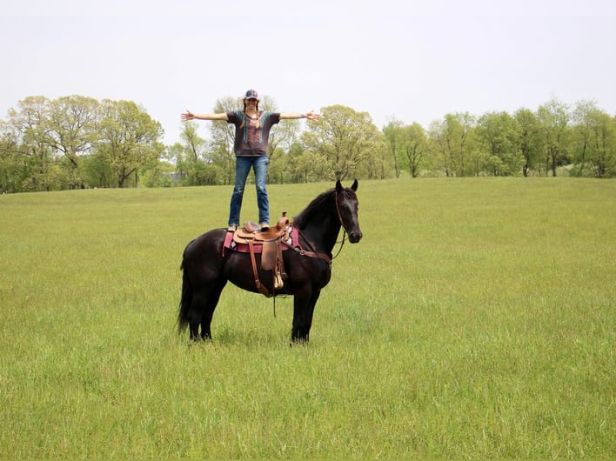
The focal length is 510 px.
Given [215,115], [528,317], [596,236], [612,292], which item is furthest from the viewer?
[596,236]

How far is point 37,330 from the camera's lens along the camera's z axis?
411 inches

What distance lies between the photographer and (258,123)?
9038mm

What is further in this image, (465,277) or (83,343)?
(465,277)

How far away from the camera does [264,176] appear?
29.5 ft

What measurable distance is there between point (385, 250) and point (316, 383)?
52.3 feet

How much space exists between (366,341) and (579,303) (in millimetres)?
5965

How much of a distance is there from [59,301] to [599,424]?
40.9 feet

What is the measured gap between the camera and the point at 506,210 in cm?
3666

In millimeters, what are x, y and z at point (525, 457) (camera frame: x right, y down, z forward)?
(2126, 2211, 4989)

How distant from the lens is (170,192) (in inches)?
2421

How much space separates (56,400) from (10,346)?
140 inches

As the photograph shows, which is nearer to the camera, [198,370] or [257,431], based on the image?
[257,431]

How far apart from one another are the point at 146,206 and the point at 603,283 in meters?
42.3

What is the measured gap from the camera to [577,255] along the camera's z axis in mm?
20089

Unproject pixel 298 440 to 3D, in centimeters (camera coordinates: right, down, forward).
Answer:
(-9, 217, 528)

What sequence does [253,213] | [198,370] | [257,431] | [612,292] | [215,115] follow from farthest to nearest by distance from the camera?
[253,213], [612,292], [215,115], [198,370], [257,431]

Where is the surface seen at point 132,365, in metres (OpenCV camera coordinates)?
(-2.67, 2.06, 7.77)

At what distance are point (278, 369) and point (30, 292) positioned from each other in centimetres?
1045

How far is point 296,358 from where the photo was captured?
7.88 m

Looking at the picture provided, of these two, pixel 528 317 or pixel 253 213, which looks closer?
pixel 528 317

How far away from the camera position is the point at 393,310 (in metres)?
11.5

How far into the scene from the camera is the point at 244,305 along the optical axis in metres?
12.4
